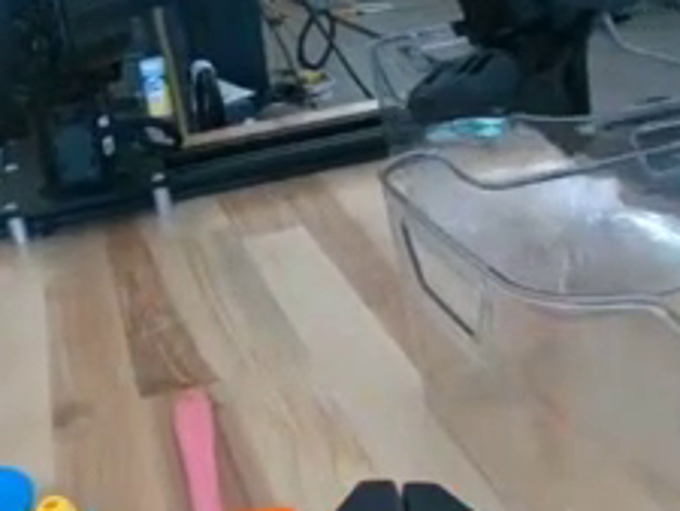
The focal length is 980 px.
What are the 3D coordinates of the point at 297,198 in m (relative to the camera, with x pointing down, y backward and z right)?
(-0.040, -0.729, -0.032)

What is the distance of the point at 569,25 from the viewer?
0.538 m

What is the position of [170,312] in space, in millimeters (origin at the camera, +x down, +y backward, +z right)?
(34, -567, -98)

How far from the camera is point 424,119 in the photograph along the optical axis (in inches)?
20.78

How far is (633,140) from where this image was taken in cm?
49.1

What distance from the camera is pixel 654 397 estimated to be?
0.330m

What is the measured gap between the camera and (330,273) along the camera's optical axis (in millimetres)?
597

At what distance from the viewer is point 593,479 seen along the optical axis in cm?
34.2

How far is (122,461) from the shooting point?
16.86 inches

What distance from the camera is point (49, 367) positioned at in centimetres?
52.1

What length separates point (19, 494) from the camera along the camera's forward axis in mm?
383

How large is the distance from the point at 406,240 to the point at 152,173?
0.390 meters

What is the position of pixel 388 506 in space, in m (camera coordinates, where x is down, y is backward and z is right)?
(0.025, -0.094, 0.005)
